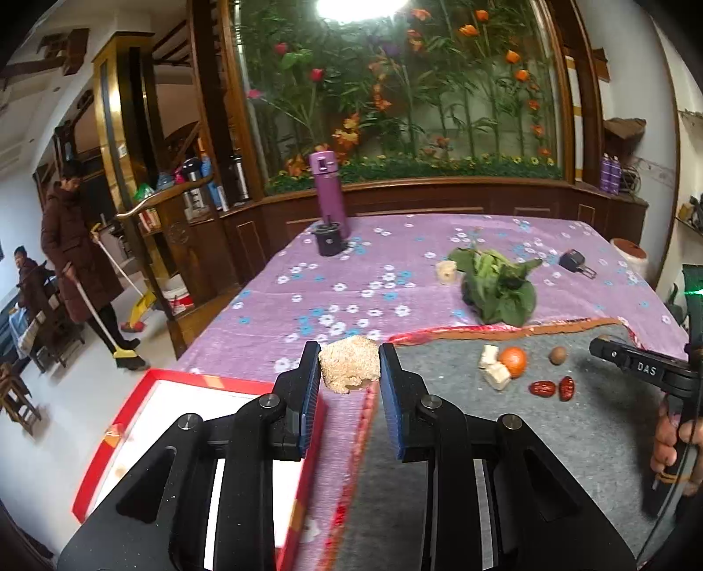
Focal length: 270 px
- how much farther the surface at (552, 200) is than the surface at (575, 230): 23.7 inches
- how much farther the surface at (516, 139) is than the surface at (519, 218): 19.1 inches
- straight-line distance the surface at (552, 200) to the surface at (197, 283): 71.7 inches
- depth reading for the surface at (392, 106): 44.4 inches
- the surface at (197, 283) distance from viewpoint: 40.3 inches
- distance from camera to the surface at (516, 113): 39.9 inches
